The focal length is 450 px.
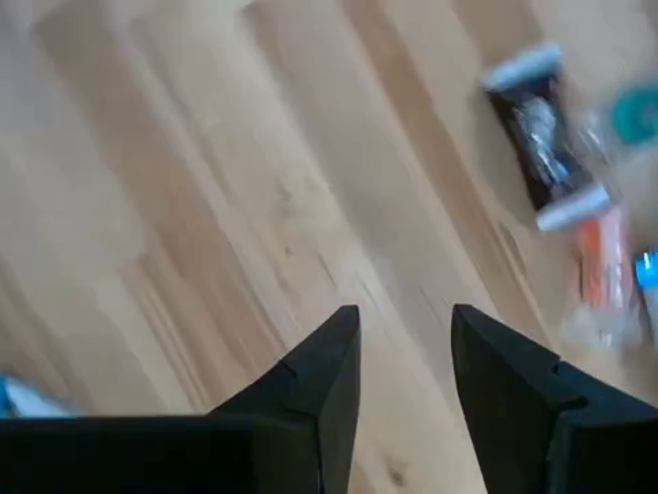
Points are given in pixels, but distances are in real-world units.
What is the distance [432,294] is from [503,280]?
3.5cm

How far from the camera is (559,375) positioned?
0.216 feet

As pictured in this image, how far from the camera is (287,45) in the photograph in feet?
0.683

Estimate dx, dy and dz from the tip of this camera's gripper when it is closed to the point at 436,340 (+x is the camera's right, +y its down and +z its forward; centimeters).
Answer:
(3.3, 2.9, 11.2)

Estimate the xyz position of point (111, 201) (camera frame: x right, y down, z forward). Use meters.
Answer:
(-0.108, -0.023, 0.233)

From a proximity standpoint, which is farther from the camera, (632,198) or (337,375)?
(632,198)

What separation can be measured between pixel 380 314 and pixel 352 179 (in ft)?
0.225

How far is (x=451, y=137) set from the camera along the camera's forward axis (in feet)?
0.667

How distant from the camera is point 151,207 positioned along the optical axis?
23.1 centimetres

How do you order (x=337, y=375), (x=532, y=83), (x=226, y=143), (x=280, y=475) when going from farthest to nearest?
1. (x=226, y=143)
2. (x=532, y=83)
3. (x=337, y=375)
4. (x=280, y=475)

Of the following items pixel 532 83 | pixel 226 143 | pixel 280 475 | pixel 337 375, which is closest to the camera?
pixel 280 475

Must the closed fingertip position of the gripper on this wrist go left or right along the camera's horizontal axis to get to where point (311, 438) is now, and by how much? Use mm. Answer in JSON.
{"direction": "left", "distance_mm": 23}

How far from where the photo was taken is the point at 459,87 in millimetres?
199

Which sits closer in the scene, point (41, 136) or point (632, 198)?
point (632, 198)

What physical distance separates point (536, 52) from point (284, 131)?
12.1cm

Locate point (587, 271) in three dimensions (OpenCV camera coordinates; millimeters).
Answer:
(124, 12, 202)

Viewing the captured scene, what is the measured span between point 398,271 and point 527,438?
15.5 centimetres

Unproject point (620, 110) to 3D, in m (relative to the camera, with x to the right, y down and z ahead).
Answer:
(0.132, -0.062, 0.189)

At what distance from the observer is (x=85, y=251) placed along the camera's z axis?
24.0 cm

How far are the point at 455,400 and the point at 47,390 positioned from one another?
0.222 meters

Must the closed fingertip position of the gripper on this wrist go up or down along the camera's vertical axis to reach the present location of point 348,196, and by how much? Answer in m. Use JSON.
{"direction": "up", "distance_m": 0.043}

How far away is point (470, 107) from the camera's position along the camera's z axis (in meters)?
0.200

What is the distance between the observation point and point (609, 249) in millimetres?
199

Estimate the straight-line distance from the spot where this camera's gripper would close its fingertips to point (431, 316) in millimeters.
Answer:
116

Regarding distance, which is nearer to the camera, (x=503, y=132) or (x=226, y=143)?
(x=503, y=132)

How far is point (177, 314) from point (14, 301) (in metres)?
0.089

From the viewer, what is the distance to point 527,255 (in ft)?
0.677
